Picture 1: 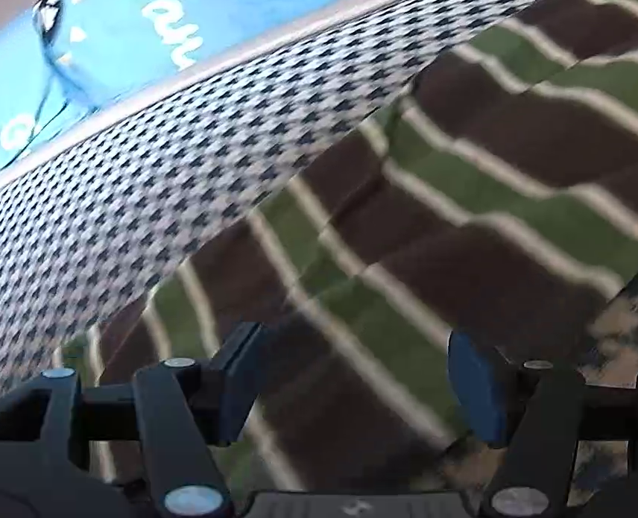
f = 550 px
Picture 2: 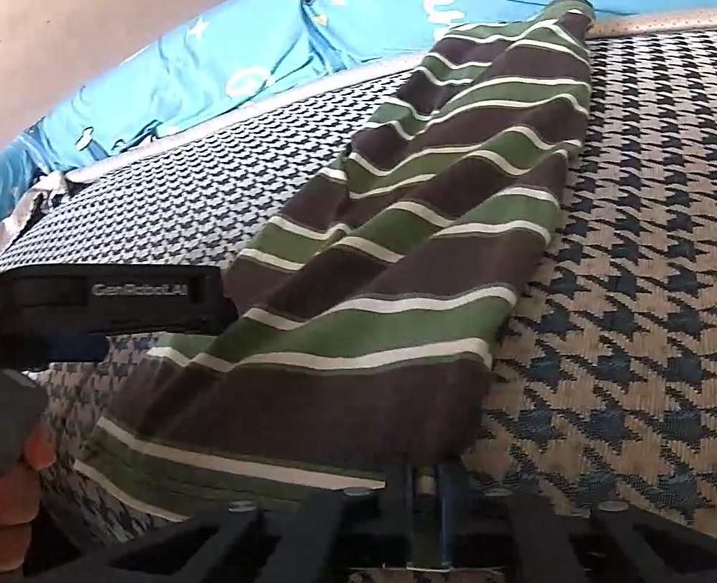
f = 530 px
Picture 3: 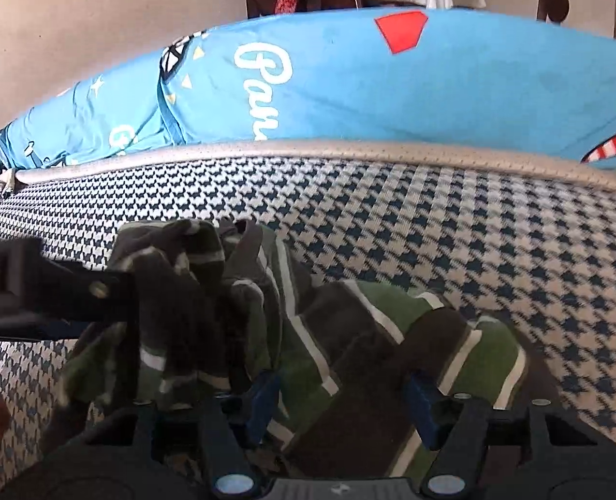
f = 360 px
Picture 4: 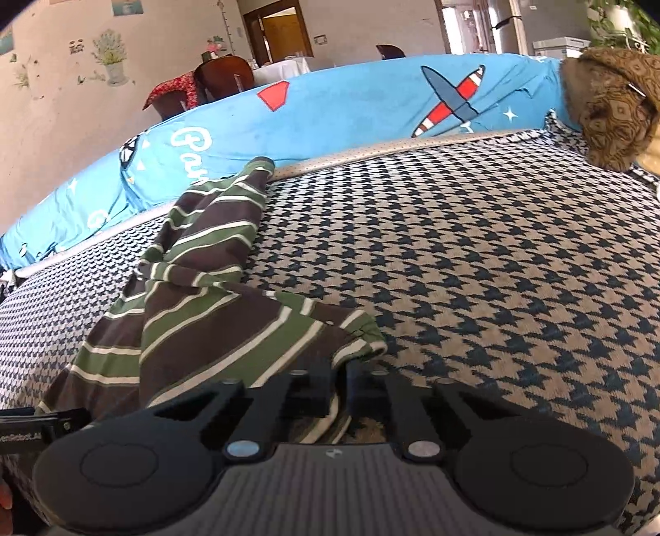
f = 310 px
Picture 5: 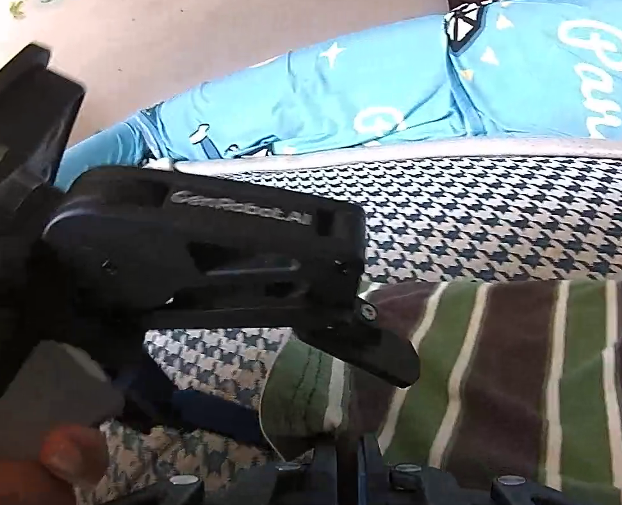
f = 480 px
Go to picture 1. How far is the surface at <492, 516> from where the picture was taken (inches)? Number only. 2.2
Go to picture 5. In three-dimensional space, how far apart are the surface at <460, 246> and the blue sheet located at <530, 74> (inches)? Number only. 10.1
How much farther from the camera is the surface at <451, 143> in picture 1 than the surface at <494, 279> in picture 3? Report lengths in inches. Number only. 1.6
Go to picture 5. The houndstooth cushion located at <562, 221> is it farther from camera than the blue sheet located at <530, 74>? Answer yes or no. No.
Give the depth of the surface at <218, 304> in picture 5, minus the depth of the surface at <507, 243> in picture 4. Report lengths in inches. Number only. -3.8
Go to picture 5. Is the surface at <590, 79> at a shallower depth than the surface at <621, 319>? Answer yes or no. No.
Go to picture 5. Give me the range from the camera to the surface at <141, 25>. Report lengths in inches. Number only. 52.9
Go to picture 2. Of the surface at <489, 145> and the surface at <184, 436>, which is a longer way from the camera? surface at <489, 145>
